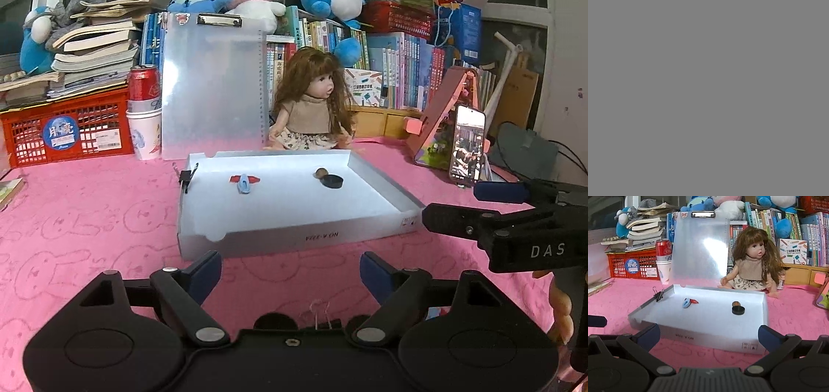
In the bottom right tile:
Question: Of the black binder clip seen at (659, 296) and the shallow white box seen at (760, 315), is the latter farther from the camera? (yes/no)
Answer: No.

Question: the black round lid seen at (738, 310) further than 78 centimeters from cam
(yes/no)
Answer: No.

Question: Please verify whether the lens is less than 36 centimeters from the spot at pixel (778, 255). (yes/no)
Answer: No.

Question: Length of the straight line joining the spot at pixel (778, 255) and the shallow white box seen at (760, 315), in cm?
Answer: 25.8 centimeters.

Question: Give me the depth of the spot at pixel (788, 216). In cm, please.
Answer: 52.8 centimeters.

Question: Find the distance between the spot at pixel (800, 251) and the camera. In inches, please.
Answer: 20.5 inches.

